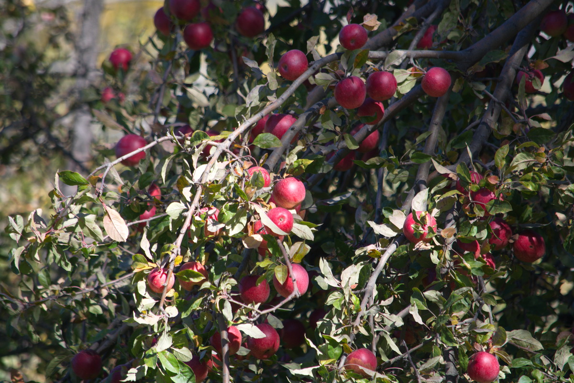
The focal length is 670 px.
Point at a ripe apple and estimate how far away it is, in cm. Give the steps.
Pixel: (264, 343)
Opposite edges: (256, 358), (271, 327)
Apparent size = √((271 - 256)² + (358 - 327)²) = 34 px
Real size ≈ 7.4 cm
Depth = focal length × real size / apparent size = 670 × 7.4 / 34 = 145.8 cm
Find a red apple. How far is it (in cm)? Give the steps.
Pixel: (289, 281)
Opposite edges: (277, 291), (307, 273)
Apparent size = √((307 - 277)² + (291 - 273)²) = 35 px
Real size ≈ 7.0 cm
Depth = focal length × real size / apparent size = 670 × 7.0 / 35 = 134.0 cm
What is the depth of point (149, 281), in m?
1.266
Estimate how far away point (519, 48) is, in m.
1.589
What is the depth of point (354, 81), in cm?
136.9
